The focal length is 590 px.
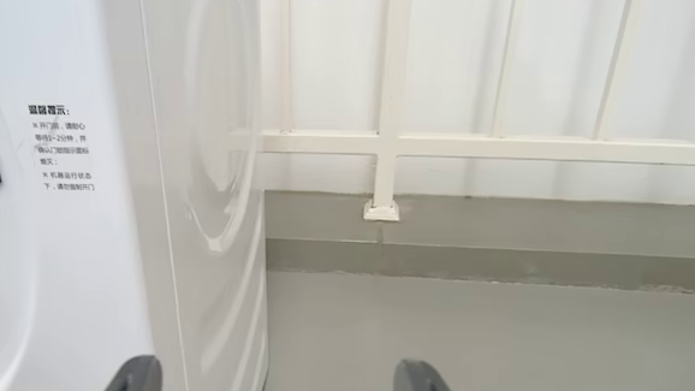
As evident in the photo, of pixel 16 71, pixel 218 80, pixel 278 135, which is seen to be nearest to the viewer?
pixel 16 71

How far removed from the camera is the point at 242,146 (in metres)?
0.56

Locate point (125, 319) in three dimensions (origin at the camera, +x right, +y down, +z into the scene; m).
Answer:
(-0.129, 0.072, 0.326)

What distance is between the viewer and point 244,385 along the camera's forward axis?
62.9 cm

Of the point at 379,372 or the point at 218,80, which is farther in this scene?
the point at 379,372

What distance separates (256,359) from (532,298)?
0.53 metres

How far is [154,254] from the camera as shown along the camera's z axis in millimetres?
333

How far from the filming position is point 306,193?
4.053ft

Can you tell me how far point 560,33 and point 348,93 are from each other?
357 millimetres

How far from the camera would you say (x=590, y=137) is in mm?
1114

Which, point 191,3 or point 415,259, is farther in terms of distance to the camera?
point 415,259

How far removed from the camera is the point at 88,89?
276mm

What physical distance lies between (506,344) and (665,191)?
545 millimetres

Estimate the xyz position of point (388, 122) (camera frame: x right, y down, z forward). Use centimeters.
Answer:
(7.1, -12.2, 105.6)

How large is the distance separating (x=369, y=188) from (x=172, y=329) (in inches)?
33.92

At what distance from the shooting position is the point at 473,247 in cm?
105.3

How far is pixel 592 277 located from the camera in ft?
3.50

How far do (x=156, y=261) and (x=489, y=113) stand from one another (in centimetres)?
86.5

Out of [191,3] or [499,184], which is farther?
[499,184]

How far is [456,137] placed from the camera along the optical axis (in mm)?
1074

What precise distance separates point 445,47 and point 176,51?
30.50 inches

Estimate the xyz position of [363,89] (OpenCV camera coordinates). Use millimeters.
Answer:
(28, -180, 1069)

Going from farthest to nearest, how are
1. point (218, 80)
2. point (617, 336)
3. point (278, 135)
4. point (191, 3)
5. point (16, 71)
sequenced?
point (278, 135) → point (617, 336) → point (218, 80) → point (191, 3) → point (16, 71)
